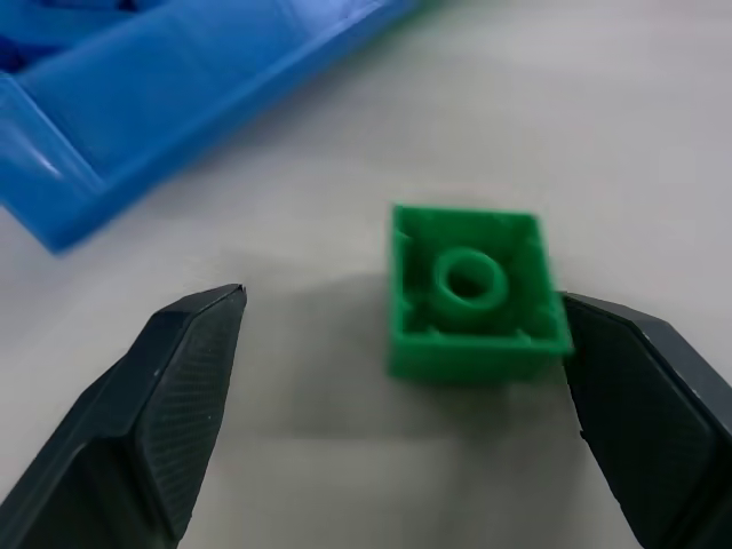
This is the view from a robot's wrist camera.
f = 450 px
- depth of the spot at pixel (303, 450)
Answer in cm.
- 9.1 cm
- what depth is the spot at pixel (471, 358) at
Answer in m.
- 0.086 m
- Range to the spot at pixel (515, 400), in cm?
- 9.7 cm
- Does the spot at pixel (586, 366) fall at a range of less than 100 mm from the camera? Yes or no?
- yes
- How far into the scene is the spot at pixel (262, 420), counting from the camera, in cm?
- 9.3 cm
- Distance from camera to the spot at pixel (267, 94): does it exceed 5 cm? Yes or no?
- yes
